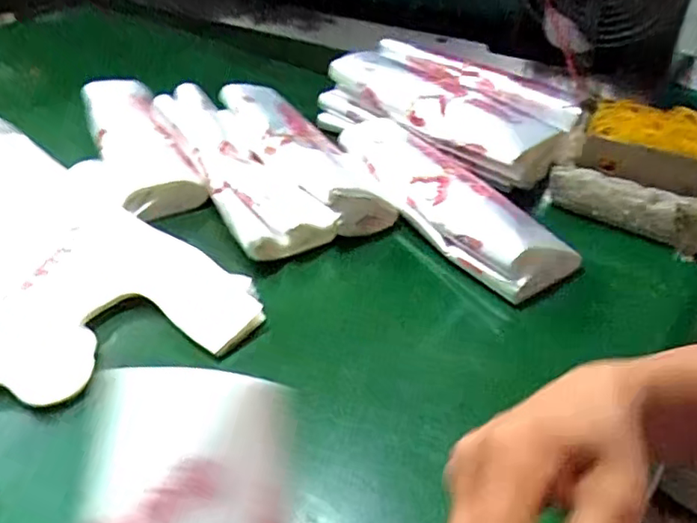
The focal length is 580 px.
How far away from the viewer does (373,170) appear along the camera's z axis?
2.111 feet

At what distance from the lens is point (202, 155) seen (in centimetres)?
62.5

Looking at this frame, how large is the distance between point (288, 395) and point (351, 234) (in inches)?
13.01

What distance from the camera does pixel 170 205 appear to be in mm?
623

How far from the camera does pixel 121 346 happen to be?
474mm

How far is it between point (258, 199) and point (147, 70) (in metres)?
0.906

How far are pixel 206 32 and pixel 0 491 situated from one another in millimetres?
899

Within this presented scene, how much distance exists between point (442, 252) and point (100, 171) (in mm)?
402

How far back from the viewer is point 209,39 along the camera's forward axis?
3.557ft

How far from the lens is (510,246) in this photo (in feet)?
1.639

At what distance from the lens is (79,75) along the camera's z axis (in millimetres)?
1318

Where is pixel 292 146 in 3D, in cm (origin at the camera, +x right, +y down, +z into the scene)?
(-6.3, -12.9, 64.6)

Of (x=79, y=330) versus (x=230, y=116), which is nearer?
(x=79, y=330)

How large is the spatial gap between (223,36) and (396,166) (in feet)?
1.901

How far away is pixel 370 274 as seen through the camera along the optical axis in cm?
57.0

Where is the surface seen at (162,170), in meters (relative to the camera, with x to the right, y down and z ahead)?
(-0.213, -0.104, 0.666)

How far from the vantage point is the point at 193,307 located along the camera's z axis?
1.635 ft

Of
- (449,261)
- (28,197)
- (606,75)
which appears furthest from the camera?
(606,75)

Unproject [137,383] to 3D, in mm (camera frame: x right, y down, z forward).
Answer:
(-95, 55, 261)

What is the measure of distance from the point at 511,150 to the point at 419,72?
0.174 metres

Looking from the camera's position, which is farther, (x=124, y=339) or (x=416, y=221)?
(x=416, y=221)

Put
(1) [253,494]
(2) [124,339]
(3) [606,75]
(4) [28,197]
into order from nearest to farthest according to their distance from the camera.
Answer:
1. (1) [253,494]
2. (2) [124,339]
3. (4) [28,197]
4. (3) [606,75]

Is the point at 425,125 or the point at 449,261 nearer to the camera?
the point at 449,261
